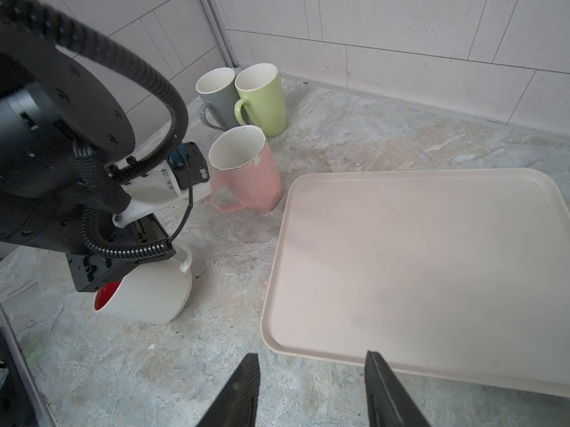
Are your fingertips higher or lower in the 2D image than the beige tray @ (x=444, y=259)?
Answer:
lower
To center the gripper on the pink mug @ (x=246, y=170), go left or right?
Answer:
left
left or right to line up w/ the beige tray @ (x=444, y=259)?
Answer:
right
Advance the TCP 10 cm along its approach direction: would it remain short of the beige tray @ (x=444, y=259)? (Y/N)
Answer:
Y
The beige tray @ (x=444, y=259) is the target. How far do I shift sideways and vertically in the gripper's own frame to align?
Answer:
right: 17.6 cm, down: 9.5 cm
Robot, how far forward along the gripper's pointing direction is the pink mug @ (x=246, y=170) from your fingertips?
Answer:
~26.4 cm
